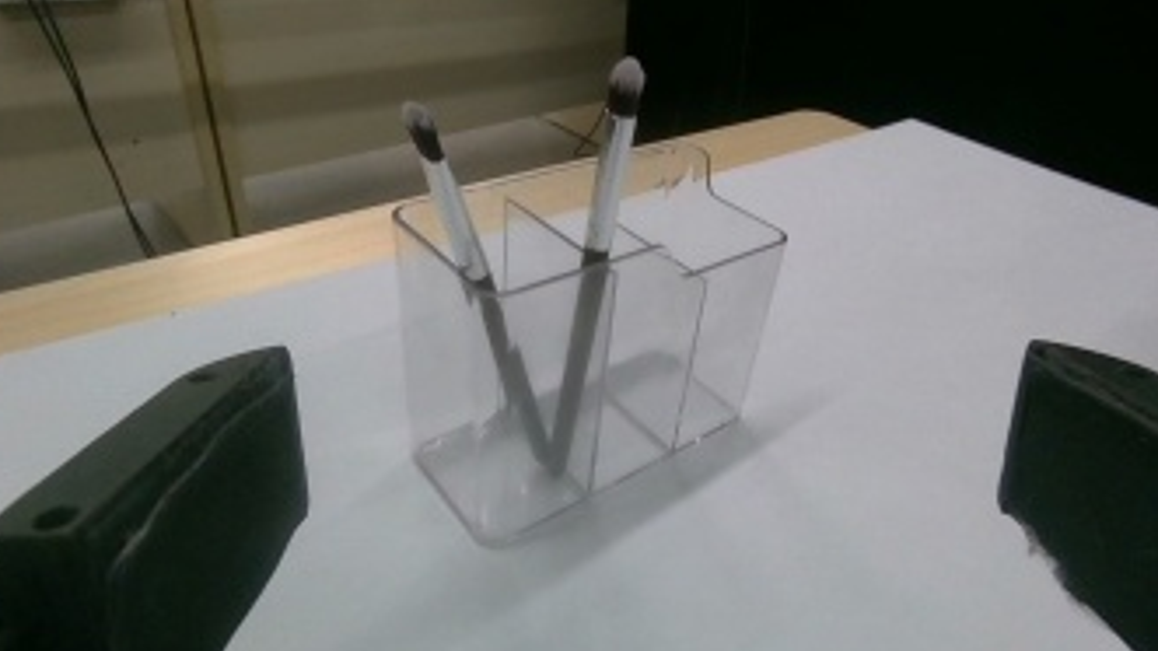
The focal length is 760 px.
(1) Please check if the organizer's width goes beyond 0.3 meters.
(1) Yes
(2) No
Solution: (2)
